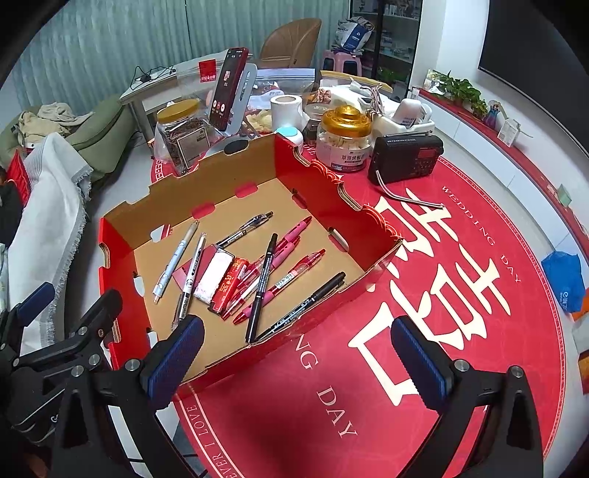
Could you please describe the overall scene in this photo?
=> A round table with a red cover bearing white lettering stands in a lived-in room, with an open cardboard box of pens and other stationery on it. Jars and assorted household items are gathered toward the back of the table, and dark robotic grippers reach in from the lower edge. Around the table are a curtain, a green seat and a large dark screen on the wall.
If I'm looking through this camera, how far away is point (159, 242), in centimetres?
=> 30.6 centimetres
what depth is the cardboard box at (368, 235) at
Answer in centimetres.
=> 23.8 centimetres
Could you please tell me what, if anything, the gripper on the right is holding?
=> Nothing
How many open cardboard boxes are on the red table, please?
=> One
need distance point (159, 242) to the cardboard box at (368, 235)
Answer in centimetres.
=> 29.9 centimetres
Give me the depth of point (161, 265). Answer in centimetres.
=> 28.4 centimetres
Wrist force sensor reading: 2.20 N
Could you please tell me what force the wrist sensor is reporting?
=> 2.20 N
